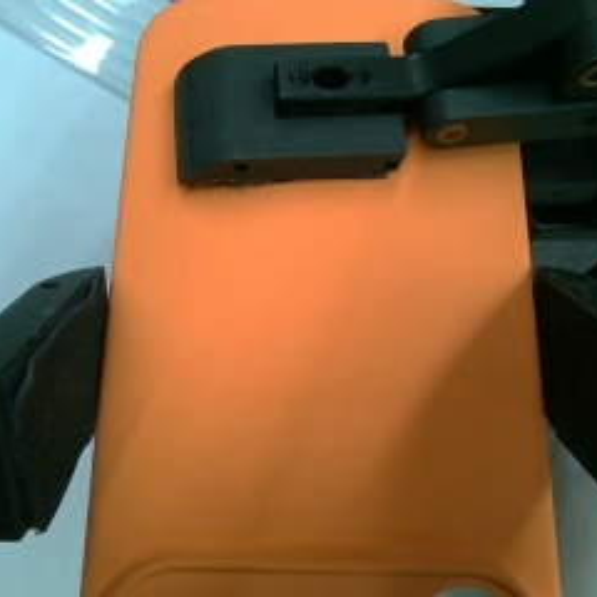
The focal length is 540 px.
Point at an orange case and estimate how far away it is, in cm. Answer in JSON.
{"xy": [322, 463], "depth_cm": 8.0}
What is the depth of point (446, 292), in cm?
8.7
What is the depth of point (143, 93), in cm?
9.7
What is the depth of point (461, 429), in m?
0.08
